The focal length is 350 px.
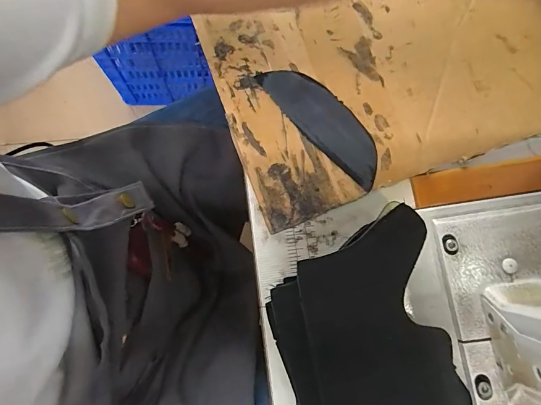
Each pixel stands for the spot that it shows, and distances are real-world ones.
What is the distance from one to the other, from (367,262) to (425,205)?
0.317 ft

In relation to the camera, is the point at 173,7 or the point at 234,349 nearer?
the point at 173,7

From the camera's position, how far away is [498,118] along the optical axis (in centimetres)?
33.1

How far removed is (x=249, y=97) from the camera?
320 millimetres

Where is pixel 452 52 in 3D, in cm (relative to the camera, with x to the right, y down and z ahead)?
(17.9, -14.7, 34.0)

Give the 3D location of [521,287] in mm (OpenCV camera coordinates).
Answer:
(200, 68, 276)

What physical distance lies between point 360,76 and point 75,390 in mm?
355

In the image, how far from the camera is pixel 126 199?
330 mm

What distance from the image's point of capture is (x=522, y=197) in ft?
1.001

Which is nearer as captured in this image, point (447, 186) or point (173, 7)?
point (173, 7)

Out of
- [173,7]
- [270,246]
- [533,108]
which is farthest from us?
[533,108]

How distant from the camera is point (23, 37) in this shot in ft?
0.554

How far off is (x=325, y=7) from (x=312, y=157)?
0.154 m

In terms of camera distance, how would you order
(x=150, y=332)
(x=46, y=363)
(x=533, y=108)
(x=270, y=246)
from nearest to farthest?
1. (x=46, y=363)
2. (x=270, y=246)
3. (x=533, y=108)
4. (x=150, y=332)

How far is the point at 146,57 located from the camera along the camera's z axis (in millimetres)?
913

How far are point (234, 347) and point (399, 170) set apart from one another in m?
0.281

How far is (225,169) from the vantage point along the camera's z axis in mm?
497

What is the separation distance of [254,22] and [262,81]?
0.064 meters

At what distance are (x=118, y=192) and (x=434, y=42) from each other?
1.120ft

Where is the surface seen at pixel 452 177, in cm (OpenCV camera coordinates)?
(16.6, -2.3, 31.6)

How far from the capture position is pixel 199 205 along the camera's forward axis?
49.4 cm

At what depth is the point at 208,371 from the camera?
1.329 ft

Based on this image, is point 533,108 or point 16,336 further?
point 533,108
